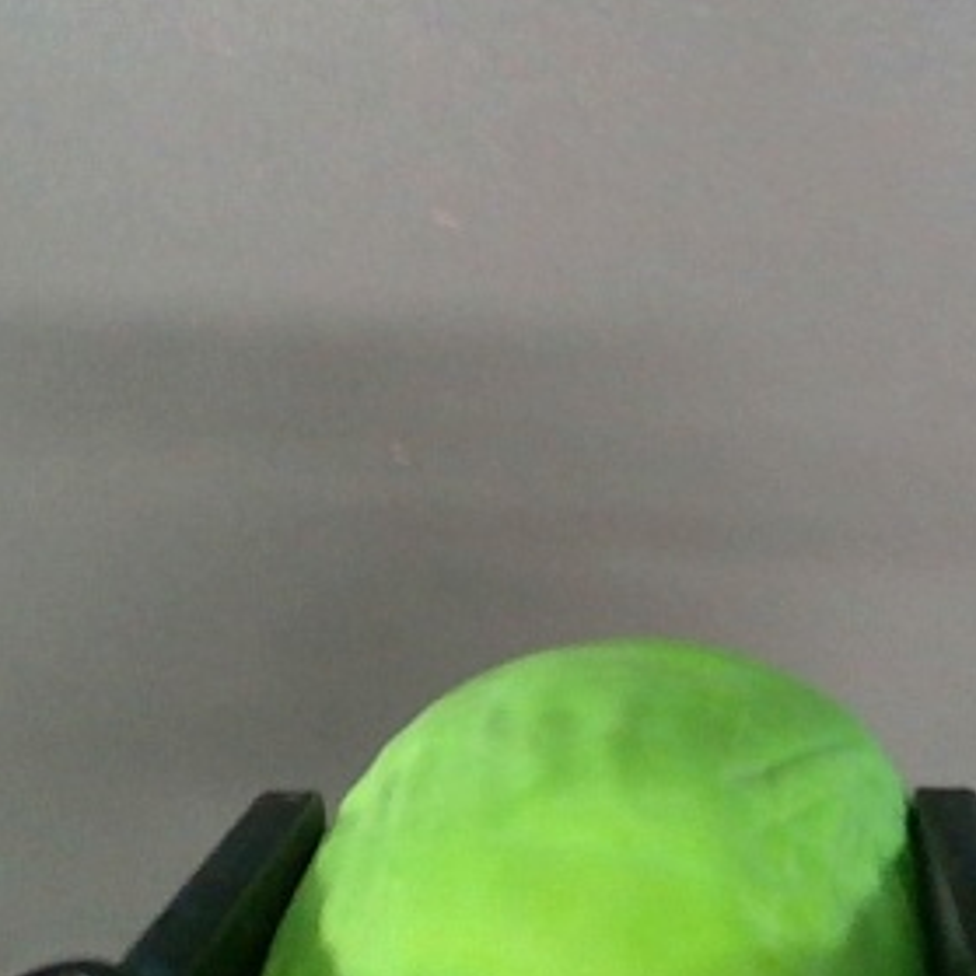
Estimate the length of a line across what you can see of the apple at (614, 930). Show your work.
True span ~ 6.1 cm
Edges: (281, 930), (918, 930)
Span in pixels = 918 - 281 = 637 px
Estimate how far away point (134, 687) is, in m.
0.37
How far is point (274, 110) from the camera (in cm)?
33.8
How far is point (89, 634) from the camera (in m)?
0.37
